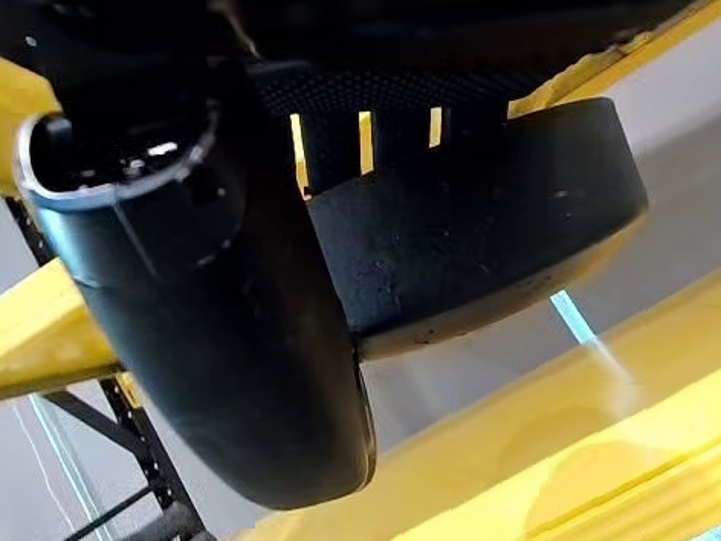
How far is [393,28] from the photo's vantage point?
0.05 metres

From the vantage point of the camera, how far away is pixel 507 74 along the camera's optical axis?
64 mm

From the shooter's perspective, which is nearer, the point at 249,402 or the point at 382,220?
the point at 249,402

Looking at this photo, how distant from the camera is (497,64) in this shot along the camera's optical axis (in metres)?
0.06

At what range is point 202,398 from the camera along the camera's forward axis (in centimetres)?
6.4

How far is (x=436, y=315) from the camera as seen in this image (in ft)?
0.29

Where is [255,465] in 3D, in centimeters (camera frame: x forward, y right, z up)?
(7.5, -1.7, -3.2)

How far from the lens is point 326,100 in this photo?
6.7 centimetres

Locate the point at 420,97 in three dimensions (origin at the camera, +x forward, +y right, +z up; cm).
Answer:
(7.0, 0.9, 2.6)

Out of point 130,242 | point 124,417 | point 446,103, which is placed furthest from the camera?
point 124,417

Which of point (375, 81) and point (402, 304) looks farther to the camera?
point (402, 304)

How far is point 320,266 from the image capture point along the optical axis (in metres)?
0.07

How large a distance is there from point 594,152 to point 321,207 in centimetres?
5.8

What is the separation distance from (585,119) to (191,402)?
0.09m

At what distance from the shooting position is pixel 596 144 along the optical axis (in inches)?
3.84

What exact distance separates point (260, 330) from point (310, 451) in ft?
0.09

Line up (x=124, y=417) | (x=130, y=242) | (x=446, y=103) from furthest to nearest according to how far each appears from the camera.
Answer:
1. (x=124, y=417)
2. (x=446, y=103)
3. (x=130, y=242)

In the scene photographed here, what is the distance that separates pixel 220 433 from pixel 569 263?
0.07 metres

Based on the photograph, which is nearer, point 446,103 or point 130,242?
point 130,242

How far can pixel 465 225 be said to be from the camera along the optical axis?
91mm

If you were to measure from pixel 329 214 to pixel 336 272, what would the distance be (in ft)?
0.04

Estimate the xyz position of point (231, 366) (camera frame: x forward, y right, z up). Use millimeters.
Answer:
(62, -18, -13)

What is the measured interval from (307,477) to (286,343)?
33mm
